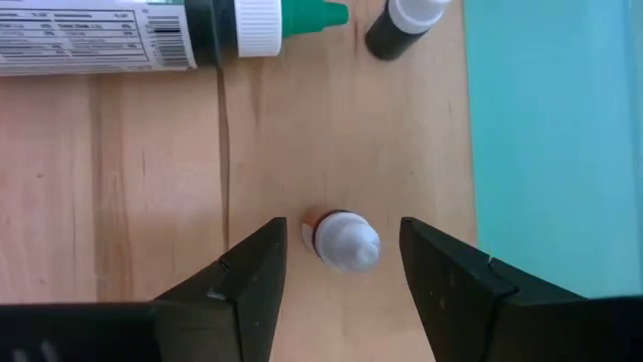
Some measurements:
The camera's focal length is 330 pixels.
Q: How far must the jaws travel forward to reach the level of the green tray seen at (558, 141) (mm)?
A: Around 57 millimetres forward.
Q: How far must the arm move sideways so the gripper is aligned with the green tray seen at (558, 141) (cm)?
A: About 10.3 centimetres right, I think.
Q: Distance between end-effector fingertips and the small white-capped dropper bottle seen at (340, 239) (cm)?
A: About 0.8 centimetres straight-line.
